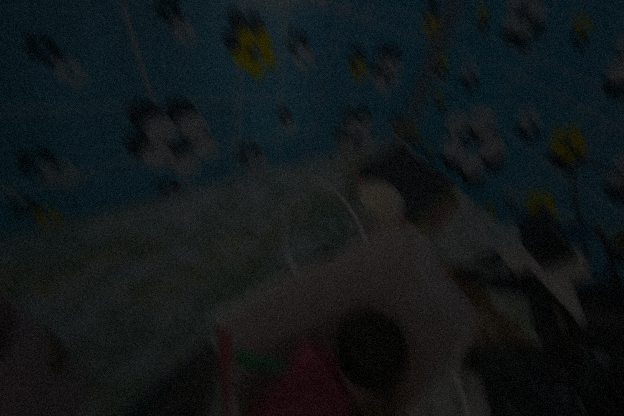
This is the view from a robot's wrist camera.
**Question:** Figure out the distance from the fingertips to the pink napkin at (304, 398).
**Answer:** Distance from the fingertips to the pink napkin at (304, 398): 25.1 cm.

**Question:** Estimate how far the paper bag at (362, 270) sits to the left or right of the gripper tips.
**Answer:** To line the gripper up with the paper bag at (362, 270), it needs to move 2.0 cm to the right.

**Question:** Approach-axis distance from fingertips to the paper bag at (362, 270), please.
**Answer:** Depth-wise, along the approach, the paper bag at (362, 270) lies in front of the fingers by 17.8 cm.

